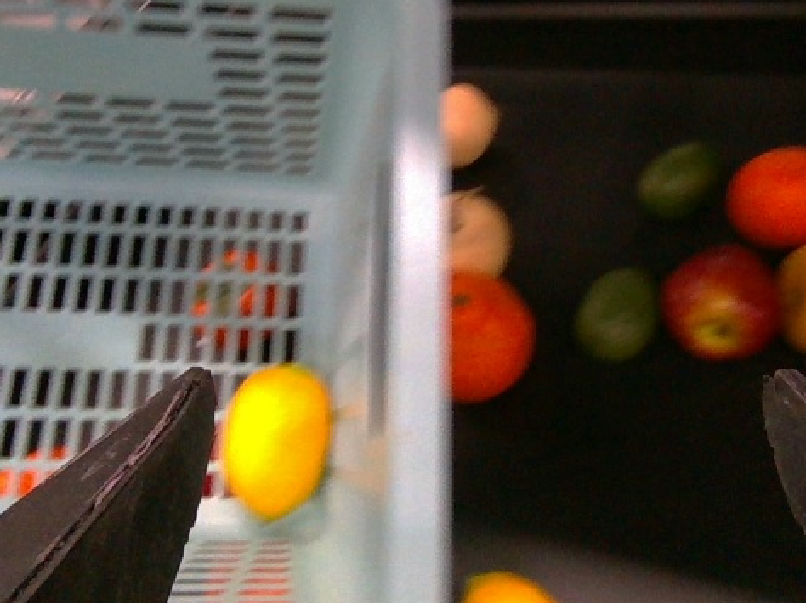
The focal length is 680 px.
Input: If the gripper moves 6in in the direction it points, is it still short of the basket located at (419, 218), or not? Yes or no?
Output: no
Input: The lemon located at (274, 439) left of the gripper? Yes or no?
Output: yes
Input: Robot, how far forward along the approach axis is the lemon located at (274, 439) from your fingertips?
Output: approx. 15.5cm
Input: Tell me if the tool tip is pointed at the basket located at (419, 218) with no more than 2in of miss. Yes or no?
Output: yes
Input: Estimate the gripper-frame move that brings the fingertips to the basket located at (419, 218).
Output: left 1.1cm / down 3.1cm / forward 11.5cm
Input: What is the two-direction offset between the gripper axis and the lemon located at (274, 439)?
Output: left 8.2cm / down 17.2cm
